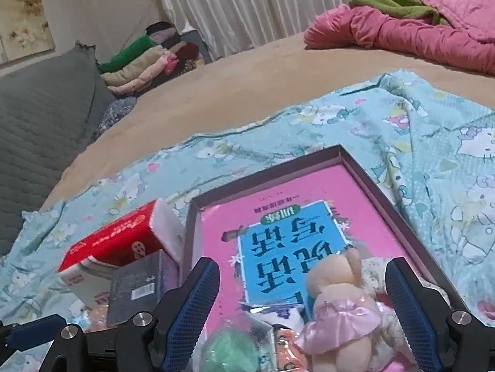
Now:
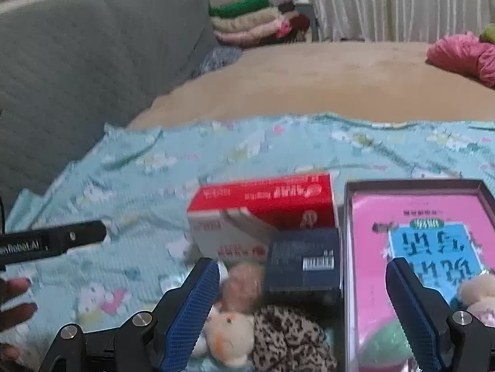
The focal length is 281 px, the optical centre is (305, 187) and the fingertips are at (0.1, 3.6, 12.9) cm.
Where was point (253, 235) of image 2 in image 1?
[108, 278]
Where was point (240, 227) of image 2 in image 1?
[96, 274]
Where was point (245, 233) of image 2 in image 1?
[103, 278]
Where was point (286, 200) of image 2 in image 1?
[118, 237]
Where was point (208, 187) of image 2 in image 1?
[74, 245]
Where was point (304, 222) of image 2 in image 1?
[137, 253]
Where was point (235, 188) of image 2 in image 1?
[90, 239]
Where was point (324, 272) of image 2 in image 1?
[145, 298]
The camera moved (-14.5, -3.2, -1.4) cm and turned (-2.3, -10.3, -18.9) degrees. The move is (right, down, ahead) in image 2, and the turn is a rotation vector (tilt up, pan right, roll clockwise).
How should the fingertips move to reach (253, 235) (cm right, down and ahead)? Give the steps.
In image 1: (108, 278)
Lens distortion: too large to triangulate
Depth by eye ~ 31.9 cm
Right of the camera ~ -6.0 cm
Down from the camera ~ 5.6 cm
Offset = (right, down, depth) - fingertips = (-6.0, 5.6, 31.9) - (0.1, 3.6, 12.9) = (-6.1, 2.0, 19.0) cm
Would the fingertips close on that exact spot? no
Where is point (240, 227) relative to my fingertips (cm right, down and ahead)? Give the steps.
In image 1: (96, 274)
Lens distortion: too large to triangulate
Depth by eye ~ 31.4 cm
Right of the camera ~ -7.5 cm
Down from the camera ~ 4.6 cm
Offset = (right, down, depth) - fingertips = (-7.5, 4.6, 31.4) - (0.1, 3.6, 12.9) = (-7.6, 1.0, 18.5) cm
Would the fingertips close on that exact spot? no
